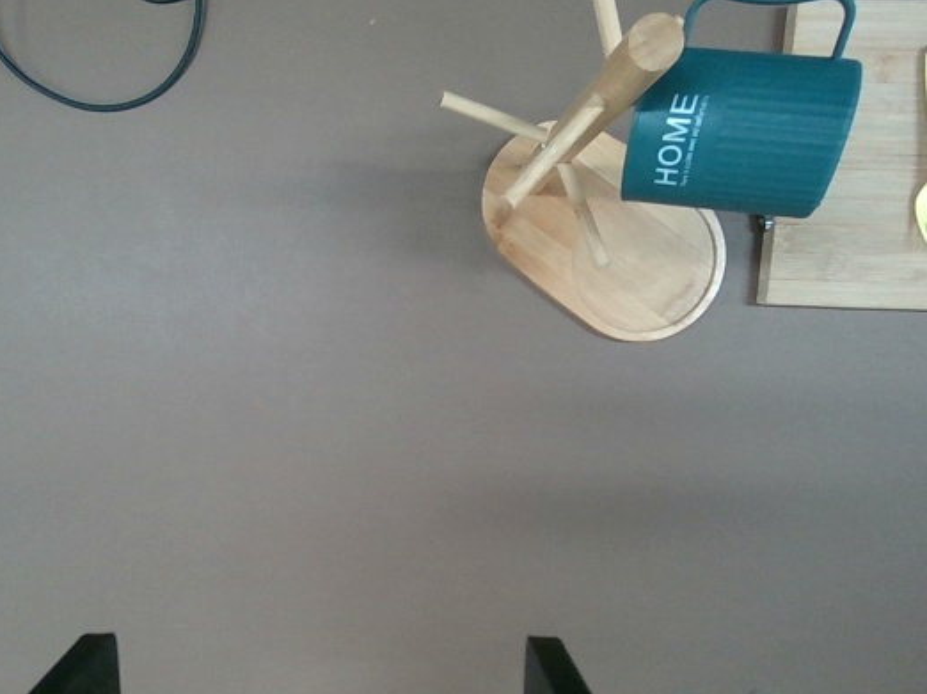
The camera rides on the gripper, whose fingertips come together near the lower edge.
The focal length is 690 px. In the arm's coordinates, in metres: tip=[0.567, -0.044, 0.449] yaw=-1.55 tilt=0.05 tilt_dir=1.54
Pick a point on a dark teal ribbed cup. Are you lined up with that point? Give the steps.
Dark teal ribbed cup: pixel (739, 130)
Going straight down, the gripper lands at: (378, 443)
Offset right in the picture ≈ 0.188 m
Offset up in the picture ≈ 0.185 m
Picture right, in the arm's axes = (cos(yaw), sin(yaw)) = (cos(-1.55), sin(-1.55)) = (0.021, -1.000)
Picture up, in the arm's axes = (-sin(yaw), cos(yaw)) = (1.000, 0.021)
Move = offset right × picture right + offset up × picture up = 0.188 × (0.021, -1.000) + 0.185 × (1.000, 0.021) = (0.189, -0.184) m
New position = tip + move = (0.567, -0.044) + (0.189, -0.184) = (0.756, -0.228) m
Distance to move = √(0.189² + (-0.184)²) = 0.264 m
Lined up (within 0.02 m)? 0.264 ≥ 0.02, so no
